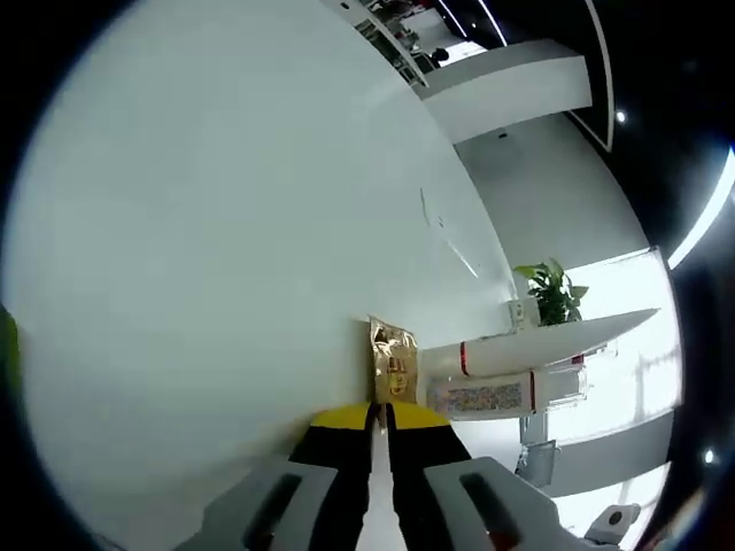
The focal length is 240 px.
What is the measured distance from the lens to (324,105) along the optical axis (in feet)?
0.530

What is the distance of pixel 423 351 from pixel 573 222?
2738 mm

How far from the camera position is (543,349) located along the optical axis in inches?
4.91

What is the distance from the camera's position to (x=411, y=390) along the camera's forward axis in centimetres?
13.0

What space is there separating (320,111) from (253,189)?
0.379 ft

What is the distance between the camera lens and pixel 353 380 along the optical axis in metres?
0.125

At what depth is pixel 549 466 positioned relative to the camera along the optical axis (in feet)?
3.744

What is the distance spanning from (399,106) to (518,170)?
2801 millimetres

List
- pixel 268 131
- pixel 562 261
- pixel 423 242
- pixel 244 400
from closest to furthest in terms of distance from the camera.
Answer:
pixel 244 400, pixel 268 131, pixel 423 242, pixel 562 261

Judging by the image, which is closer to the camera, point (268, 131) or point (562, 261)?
point (268, 131)

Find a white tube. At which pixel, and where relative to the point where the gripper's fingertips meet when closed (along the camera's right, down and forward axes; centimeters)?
[488,396], offset (7.7, 2.1, 1.7)

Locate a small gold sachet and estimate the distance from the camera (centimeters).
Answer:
(392,358), 13.0 centimeters

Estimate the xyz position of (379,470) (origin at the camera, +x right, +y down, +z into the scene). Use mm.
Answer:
(1, 111, 121)

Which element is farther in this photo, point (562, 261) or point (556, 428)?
point (562, 261)

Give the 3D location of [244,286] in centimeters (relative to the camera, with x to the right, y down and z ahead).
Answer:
(-5.5, -0.2, 8.8)

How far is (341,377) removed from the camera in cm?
12.0

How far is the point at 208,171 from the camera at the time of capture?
0.078 m

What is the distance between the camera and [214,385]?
68mm

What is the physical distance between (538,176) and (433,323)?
117.91 inches
